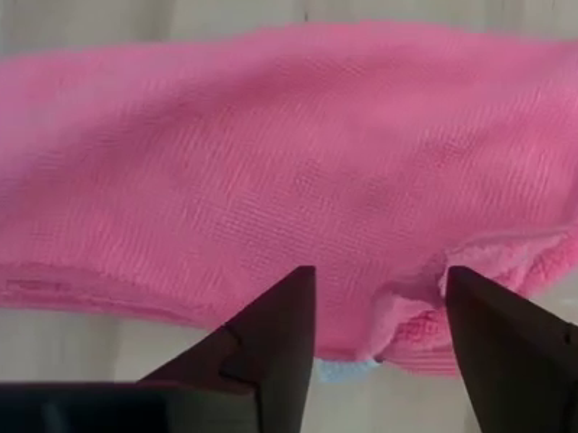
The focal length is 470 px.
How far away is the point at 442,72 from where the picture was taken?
161 millimetres

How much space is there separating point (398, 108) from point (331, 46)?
0.101 ft

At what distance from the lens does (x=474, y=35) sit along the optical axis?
0.17 meters

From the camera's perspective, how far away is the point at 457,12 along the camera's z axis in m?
0.17

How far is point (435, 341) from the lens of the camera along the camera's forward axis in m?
0.15

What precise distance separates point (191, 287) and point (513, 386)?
4.09 inches

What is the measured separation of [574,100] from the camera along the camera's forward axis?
6.12 inches

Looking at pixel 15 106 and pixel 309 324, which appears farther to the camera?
pixel 15 106

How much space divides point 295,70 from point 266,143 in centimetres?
2.6

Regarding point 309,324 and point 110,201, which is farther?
point 110,201

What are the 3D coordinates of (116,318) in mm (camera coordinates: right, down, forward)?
(-56, 33, 162)

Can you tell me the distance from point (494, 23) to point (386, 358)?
137mm

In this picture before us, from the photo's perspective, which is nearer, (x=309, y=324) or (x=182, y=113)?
(x=309, y=324)

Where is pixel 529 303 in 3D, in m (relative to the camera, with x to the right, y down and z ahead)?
(0.043, 0.016, 0.080)

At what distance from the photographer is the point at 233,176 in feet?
0.50

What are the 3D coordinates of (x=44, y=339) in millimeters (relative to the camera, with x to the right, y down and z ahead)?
(-77, 39, 159)

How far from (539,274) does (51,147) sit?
0.556 feet

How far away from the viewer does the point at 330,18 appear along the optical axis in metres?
0.17

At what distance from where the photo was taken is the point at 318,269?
0.15 m

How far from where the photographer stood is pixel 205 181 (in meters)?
0.15

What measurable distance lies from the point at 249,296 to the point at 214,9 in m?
0.10
